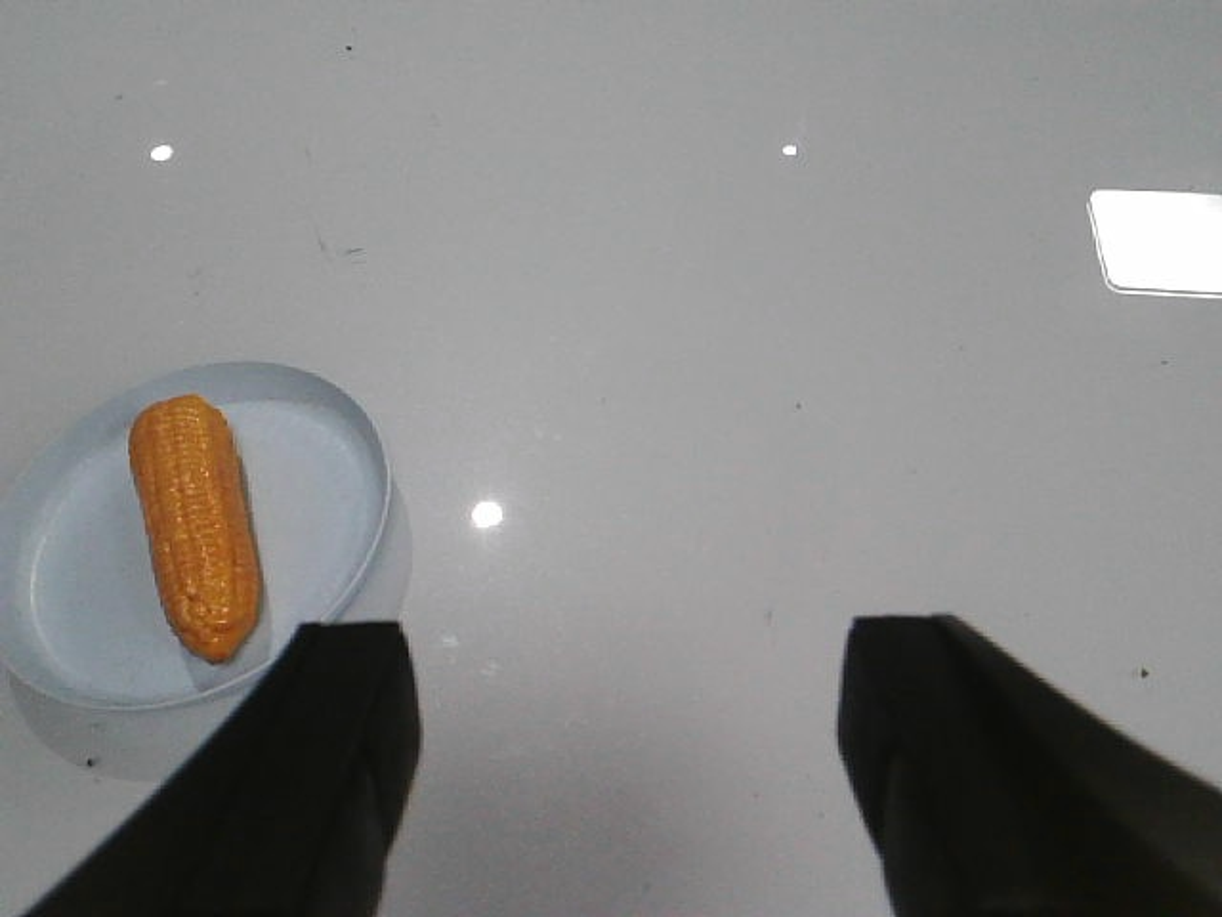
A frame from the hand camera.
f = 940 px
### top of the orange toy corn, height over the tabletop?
approx. 0.041 metres

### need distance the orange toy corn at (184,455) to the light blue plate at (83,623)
approx. 0.087 metres

